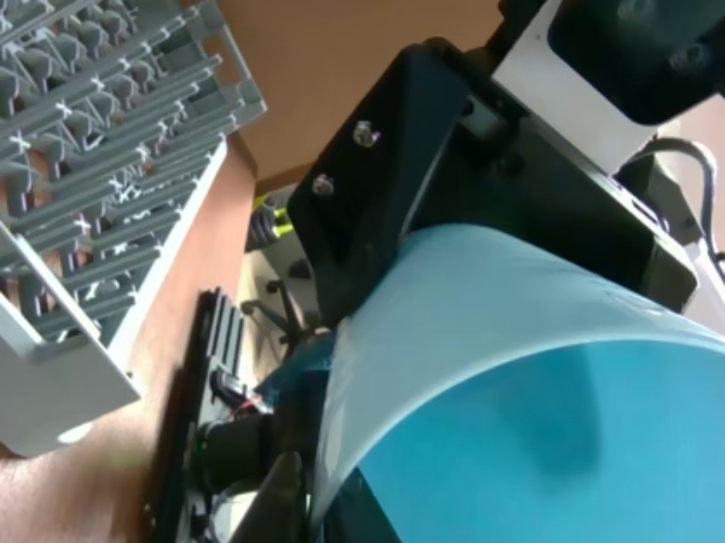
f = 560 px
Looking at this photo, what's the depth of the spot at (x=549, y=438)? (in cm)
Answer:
13.4 centimeters
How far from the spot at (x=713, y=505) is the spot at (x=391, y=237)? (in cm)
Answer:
8.6 centimeters
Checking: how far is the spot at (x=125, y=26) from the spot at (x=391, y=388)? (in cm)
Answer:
62.4 centimeters
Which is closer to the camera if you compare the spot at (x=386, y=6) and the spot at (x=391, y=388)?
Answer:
The spot at (x=391, y=388)
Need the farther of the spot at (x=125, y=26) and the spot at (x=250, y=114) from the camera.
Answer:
The spot at (x=250, y=114)
